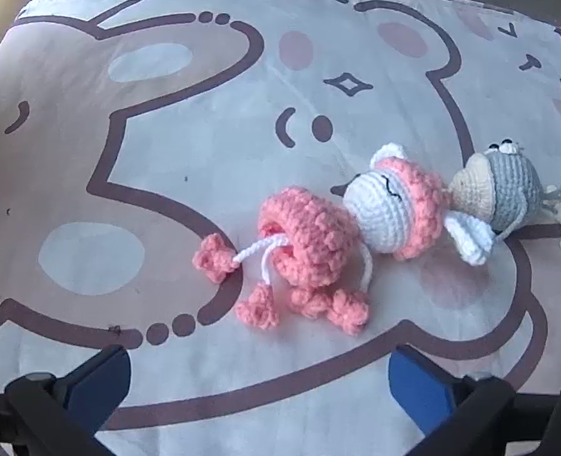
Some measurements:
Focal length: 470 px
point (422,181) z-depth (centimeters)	22.8
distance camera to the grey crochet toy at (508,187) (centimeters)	24.4
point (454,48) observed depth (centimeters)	38.0
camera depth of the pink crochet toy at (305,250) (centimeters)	20.2
